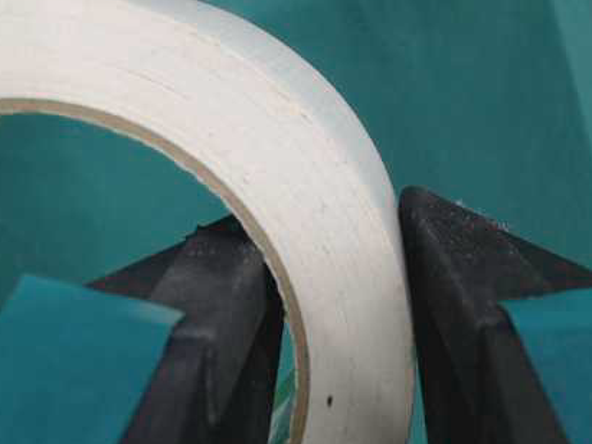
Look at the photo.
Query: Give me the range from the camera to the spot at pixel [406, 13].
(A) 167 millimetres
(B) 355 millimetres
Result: B
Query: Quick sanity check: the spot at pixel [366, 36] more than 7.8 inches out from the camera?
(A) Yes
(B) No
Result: A
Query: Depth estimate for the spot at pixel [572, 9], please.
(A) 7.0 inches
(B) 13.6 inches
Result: B
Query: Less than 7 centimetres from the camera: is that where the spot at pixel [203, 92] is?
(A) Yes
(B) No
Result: B
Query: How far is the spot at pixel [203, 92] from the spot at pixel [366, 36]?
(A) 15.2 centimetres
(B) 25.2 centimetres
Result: B
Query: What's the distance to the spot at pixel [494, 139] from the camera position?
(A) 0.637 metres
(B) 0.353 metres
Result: B
